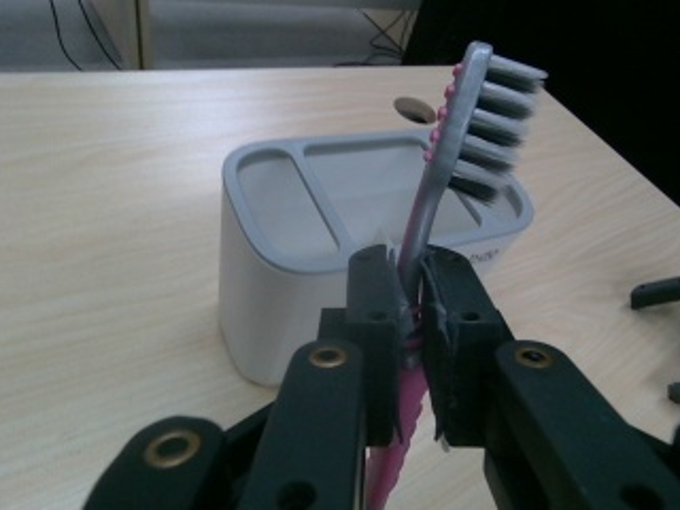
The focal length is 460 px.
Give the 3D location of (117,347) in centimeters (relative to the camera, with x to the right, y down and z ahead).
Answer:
(-11.9, 5.0, 25.2)

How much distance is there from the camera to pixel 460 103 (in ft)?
0.297

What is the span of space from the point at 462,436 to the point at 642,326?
0.372 meters

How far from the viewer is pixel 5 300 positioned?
25.4cm

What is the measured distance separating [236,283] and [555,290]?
0.276 m

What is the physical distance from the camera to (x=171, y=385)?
0.245m

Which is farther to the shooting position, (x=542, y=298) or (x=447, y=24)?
(x=447, y=24)

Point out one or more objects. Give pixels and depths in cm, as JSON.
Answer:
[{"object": "pink-and-grey toothbrush", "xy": [464, 128], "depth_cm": 9.1}]

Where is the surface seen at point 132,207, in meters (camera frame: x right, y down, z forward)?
(-0.138, -0.032, 0.315)

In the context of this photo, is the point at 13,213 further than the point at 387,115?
No

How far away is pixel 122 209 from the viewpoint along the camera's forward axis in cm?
31.2

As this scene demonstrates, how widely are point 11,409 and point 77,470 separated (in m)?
0.044

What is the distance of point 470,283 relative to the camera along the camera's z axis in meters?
0.089

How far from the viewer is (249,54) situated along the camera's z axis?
1765 mm

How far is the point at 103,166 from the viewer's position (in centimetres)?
33.2

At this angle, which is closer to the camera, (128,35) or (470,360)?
(470,360)

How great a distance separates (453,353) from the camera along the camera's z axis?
0.252 feet

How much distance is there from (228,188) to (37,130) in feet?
0.771
